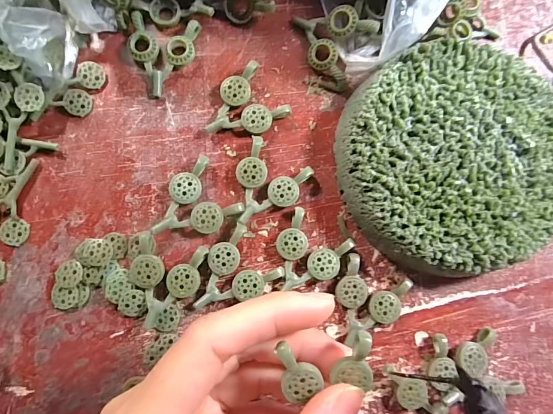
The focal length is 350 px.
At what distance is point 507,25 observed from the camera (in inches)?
7.31

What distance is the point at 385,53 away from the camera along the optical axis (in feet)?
0.49

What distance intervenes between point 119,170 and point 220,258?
0.06 meters

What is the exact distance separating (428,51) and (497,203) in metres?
0.07

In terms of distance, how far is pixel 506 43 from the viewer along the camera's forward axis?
18.4 centimetres

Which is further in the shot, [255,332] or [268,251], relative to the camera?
[268,251]

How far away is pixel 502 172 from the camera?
0.15 metres

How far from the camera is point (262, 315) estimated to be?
0.11 meters

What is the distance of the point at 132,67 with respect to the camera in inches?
6.33

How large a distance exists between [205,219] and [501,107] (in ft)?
0.45

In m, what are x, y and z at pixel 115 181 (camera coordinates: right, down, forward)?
(-0.072, -0.011, 0.154)

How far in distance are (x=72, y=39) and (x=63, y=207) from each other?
0.243ft

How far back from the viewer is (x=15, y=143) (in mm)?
146

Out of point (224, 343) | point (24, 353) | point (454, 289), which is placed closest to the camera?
point (224, 343)

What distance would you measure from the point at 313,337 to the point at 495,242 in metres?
0.09

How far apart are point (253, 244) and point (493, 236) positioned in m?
0.10

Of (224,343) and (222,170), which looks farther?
(222,170)

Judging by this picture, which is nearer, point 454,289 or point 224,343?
point 224,343

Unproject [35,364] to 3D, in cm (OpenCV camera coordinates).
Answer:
(-10.0, 6.5, 14.1)

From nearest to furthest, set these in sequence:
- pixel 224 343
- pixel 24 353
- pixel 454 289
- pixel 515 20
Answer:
1. pixel 224 343
2. pixel 24 353
3. pixel 454 289
4. pixel 515 20

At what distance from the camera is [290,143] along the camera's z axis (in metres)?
0.17

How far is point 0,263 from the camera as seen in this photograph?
0.472ft

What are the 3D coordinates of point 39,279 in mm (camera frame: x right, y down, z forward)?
(-102, 31, 145)
